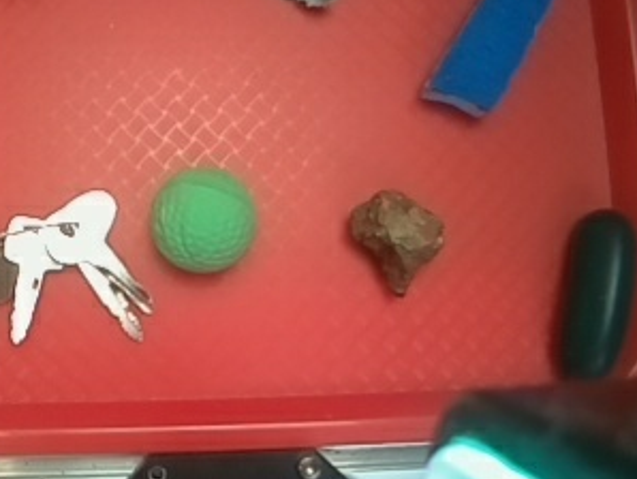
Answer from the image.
(1) Estimate the true distance between point x=137, y=54 and point x=610, y=270. (Unit: millimeters)
Solution: about 212 millimetres
(2) How far off is the ball from whoever took this picture? (Unit: millimeters)
Solution: about 255 millimetres
(3) Let me know the depth of point x=556, y=82. (Unit: millimeters)
Solution: about 324 millimetres
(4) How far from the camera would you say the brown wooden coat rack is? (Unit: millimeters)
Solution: can't see any brown wooden coat rack
